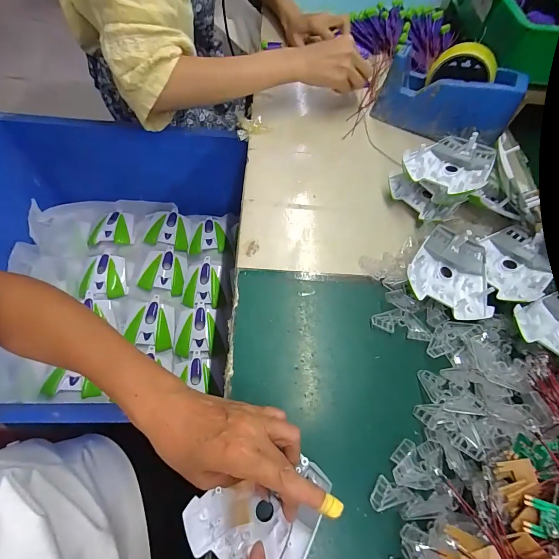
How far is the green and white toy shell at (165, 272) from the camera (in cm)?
65.8
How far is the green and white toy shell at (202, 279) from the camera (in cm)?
65.5
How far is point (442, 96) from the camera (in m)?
0.444
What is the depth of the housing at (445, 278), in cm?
37.7
